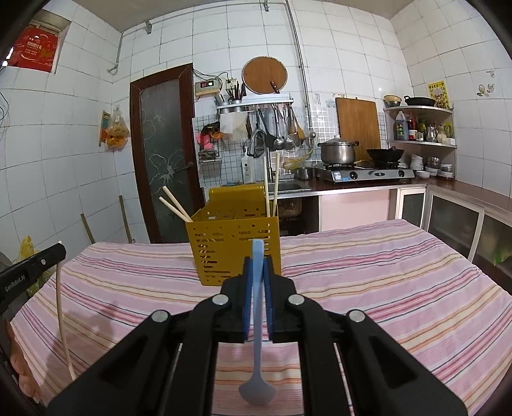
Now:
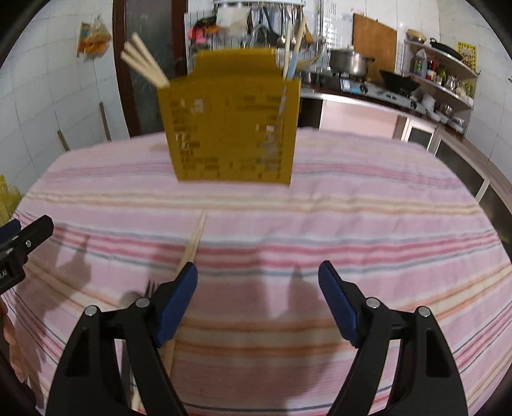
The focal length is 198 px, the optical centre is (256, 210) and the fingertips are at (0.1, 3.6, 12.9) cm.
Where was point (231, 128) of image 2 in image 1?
[237, 252]
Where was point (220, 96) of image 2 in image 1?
[228, 231]
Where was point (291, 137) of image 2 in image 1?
[277, 255]
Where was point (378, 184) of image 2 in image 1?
[350, 272]
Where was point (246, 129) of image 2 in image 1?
[247, 252]
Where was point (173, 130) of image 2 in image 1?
[198, 251]
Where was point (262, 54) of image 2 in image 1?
[253, 190]
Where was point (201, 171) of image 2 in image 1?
[218, 279]
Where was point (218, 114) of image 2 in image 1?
[227, 242]
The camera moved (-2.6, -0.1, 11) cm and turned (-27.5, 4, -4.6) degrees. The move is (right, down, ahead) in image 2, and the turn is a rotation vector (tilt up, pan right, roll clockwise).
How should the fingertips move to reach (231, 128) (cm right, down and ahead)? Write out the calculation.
Same point in image 1: (237, 252)
Lens distortion: too large to triangulate
Depth ≈ 19.7 cm
Right of the camera ≈ -2.7 cm
Down from the camera ≈ -8.7 cm
Offset = (right, down, depth) - fingertips = (-2.7, -8.7, 19.7) - (0.1, 3.6, 12.9) = (-2.8, -12.3, 6.8) cm
Would the fingertips close on that exact spot? no
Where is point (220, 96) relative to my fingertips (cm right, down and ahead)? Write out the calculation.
Same point in image 1: (228, 231)
Lens distortion: too large to triangulate
Depth ≈ 17.2 cm
Right of the camera ≈ -3.6 cm
Down from the camera ≈ -11.3 cm
Offset = (right, down, depth) - fingertips = (-3.6, -11.3, 17.2) - (0.1, 3.6, 12.9) = (-3.7, -14.9, 4.3) cm
Would the fingertips close on that exact spot? no
